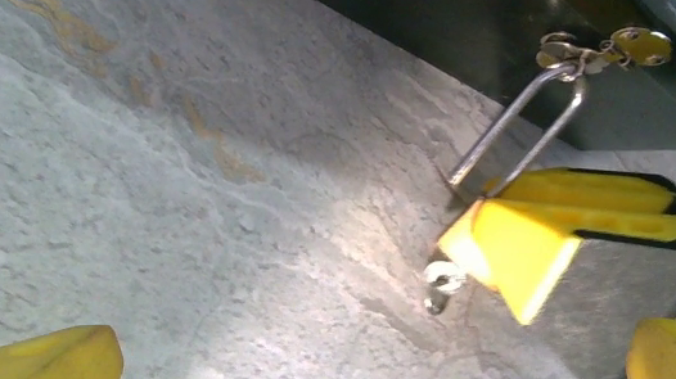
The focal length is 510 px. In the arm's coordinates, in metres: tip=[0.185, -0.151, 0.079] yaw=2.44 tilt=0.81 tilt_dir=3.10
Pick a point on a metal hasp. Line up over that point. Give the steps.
Metal hasp: at (564, 71)
Going straight down, the gripper lands at: (221, 285)
Error right in the image: about 0.088 m
Error up in the image: about 0.064 m
Image right, in the arm's axes = (cos(yaw), sin(yaw)) = (cos(2.44), sin(2.44)) = (-0.764, 0.645)
Image up, in the arm's axes = (-sin(yaw), cos(yaw)) = (-0.645, -0.764)
Move = error right * image right + error up * image up = 0.088 * (-0.764, 0.645) + 0.064 * (-0.645, -0.764) = (-0.109, 0.008) m
Goal = tip + move = (0.185, -0.151) + (-0.109, 0.008) = (0.076, -0.143) m
Distance to move = sqrt((-0.109)^2 + 0.008^2) = 0.109 m
Already lined up (within 0.02 m)? 0.109 >= 0.02, so no
